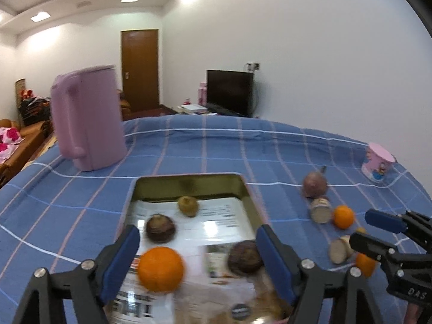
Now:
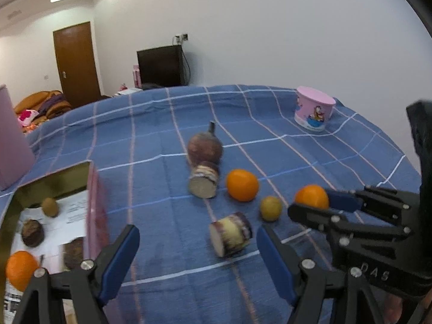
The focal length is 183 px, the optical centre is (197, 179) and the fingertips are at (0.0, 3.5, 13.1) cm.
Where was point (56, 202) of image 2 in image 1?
[196, 203]
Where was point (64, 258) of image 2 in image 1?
[229, 257]
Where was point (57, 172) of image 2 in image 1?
[200, 174]
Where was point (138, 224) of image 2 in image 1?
[280, 236]
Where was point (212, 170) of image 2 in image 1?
[329, 203]
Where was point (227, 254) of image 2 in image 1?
[343, 261]
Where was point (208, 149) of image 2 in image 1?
[323, 186]
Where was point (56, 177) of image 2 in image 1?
[192, 178]
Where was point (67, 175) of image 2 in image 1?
[204, 180]
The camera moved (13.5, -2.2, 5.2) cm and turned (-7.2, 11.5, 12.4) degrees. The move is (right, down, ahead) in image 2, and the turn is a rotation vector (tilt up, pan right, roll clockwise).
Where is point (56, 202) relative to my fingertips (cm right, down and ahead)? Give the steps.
Match in image 1: (196, 203)
Lens distortion: too large to triangulate
Depth by eye ~ 19.1 cm
Right of the camera ~ -18.8 cm
Down from the camera ~ 3.1 cm
From the fingertips = (right, down, depth) - fingertips = (-18.8, 3.1, 19.1) - (0.0, 3.5, 13.1) = (-18.8, -0.4, 6.0) cm
Would closing now pinch that exact spot? no
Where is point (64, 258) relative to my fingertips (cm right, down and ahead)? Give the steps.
Match in image 1: (229, 257)
Lens distortion: too large to triangulate
Depth by eye ~ 12.4 cm
Right of the camera ~ -12.2 cm
Down from the camera ~ 7.3 cm
From the fingertips = (right, down, depth) - fingertips = (-12.2, 7.3, 12.4) - (0.0, 3.5, 13.1) = (-12.2, 3.8, -0.7) cm
Would closing now pinch that exact spot? no
